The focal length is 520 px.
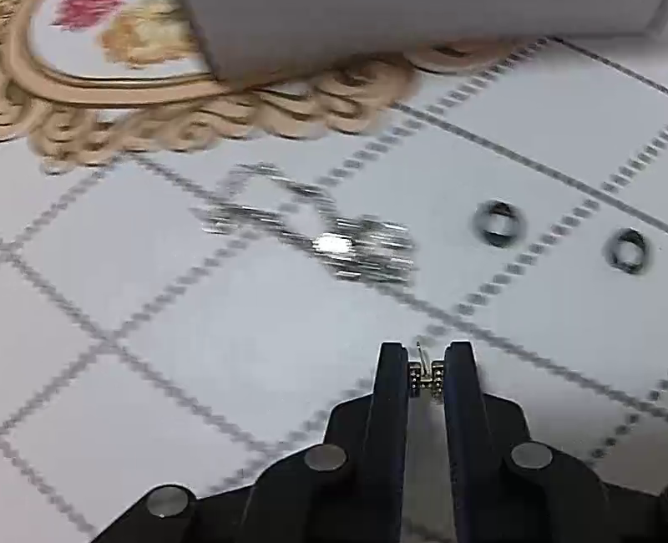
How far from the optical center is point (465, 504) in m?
0.069

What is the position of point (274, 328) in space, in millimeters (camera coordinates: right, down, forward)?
(-18, 17, 148)

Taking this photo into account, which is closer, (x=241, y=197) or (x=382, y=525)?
(x=382, y=525)

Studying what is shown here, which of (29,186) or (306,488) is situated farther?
(29,186)

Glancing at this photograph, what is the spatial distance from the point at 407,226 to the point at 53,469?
0.465 ft

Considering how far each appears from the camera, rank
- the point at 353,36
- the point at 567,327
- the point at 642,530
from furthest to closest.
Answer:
the point at 353,36, the point at 567,327, the point at 642,530

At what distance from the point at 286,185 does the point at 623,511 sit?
13.1 centimetres

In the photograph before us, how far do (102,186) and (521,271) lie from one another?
146 millimetres

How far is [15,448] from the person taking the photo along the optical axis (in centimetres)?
14.7

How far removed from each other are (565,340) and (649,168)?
0.069 meters

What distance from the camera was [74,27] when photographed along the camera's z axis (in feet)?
0.668

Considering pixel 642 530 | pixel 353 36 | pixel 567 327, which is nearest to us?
pixel 642 530

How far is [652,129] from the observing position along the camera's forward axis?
0.150 m

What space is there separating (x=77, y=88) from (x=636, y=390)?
0.774ft

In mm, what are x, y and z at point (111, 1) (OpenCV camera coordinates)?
(-113, -124, 205)

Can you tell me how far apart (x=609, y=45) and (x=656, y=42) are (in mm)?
24

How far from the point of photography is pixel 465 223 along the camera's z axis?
0.490ft

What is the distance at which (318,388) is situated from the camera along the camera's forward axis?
0.141 m

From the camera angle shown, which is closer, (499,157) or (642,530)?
(642,530)

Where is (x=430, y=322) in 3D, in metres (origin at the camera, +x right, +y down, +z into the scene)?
(0.027, 0.015, 0.142)

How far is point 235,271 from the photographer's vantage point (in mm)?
155

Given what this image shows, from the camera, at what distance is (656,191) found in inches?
5.63

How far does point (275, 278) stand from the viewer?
5.99 inches
